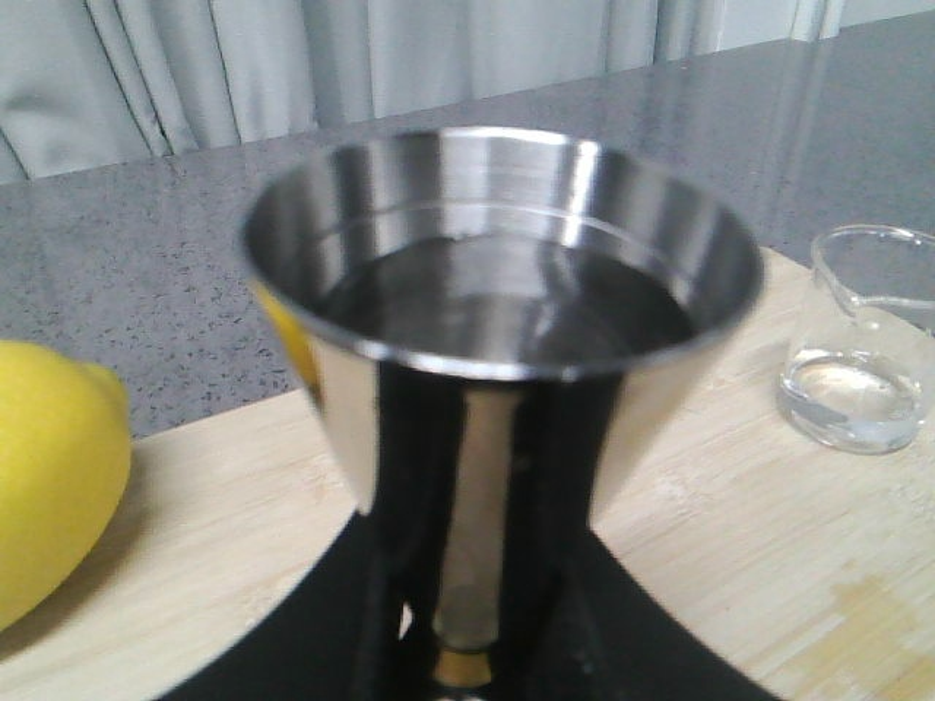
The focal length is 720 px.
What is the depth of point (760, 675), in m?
0.18
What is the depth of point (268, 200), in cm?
7.7
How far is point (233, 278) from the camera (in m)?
0.37
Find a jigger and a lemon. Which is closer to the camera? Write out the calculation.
Jigger: pixel (512, 298), depth ≈ 9.8 cm
Lemon: pixel (63, 408), depth ≈ 17.5 cm
Compare the depths: 9.8 < 17.5
Closer: jigger
